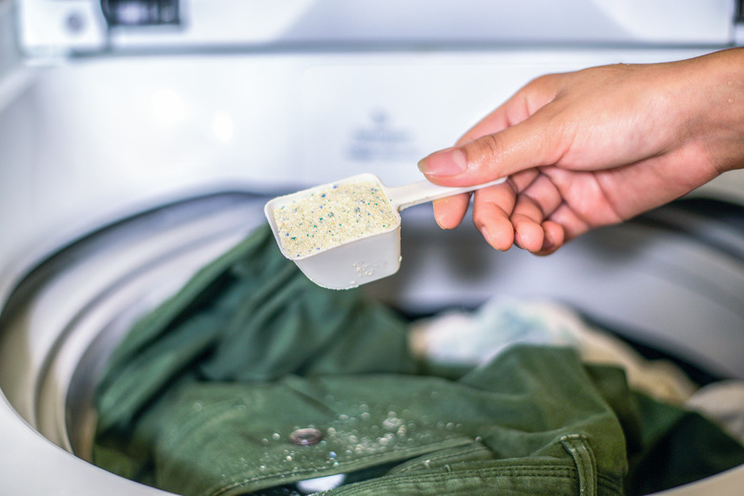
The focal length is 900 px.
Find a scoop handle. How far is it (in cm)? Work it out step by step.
Location: (428, 192)
Edges: (388, 197), (506, 179)
Size in pixels = sqrt((506 - 388)^2 + (197 - 179)^2) = 119 px
Actual size: about 5.1 cm
Distance = focal length * actual size / size in pixels = 900 * 5.1 / 119 = 38.6 cm
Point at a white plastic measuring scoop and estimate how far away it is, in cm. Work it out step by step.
Location: (349, 227)
Edges: (279, 244), (504, 179)
Size in pixels = sqrt((504 - 279)^2 + (244 - 179)^2) = 234 px
Actual size: about 9.6 cm
Distance = focal length * actual size / size in pixels = 900 * 9.6 / 234 = 36.9 cm
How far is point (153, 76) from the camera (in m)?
0.480
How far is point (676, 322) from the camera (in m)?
0.526
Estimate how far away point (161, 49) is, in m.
0.483
